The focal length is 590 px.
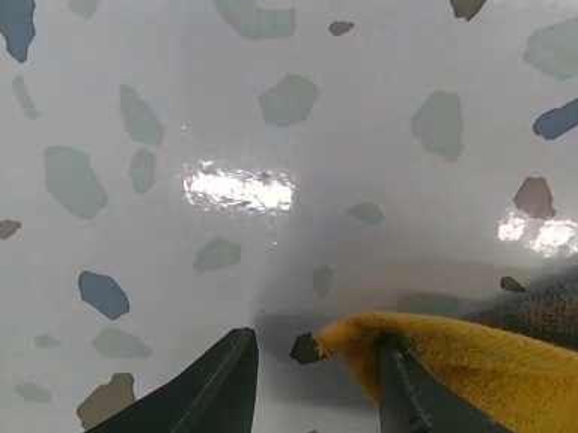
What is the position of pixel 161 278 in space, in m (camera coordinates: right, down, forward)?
(-0.033, 0.017, 0.158)

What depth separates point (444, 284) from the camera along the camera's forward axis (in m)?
0.141

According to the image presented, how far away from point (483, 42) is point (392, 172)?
0.034 metres

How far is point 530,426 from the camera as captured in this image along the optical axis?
0.454ft

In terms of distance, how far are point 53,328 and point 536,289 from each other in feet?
0.432

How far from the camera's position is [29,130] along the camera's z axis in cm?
15.4

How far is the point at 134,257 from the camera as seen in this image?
0.519 feet

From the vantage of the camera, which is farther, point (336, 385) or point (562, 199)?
point (336, 385)

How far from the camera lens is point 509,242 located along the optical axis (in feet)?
0.439

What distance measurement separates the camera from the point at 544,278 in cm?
13.4

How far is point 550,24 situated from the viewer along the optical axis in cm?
11.9

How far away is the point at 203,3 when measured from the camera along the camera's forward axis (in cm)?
13.4

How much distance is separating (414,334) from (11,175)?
0.111m

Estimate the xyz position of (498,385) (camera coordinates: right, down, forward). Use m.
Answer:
(0.053, 0.042, 0.140)

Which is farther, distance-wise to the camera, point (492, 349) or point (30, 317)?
point (30, 317)

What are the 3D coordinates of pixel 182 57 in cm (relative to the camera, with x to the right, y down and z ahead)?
(-2.4, -3.6, 13.9)

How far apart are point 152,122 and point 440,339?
0.285 ft

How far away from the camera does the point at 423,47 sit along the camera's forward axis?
0.413ft

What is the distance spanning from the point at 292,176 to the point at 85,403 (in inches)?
3.79

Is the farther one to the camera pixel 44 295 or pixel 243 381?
pixel 44 295

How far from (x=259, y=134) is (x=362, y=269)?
0.041 metres
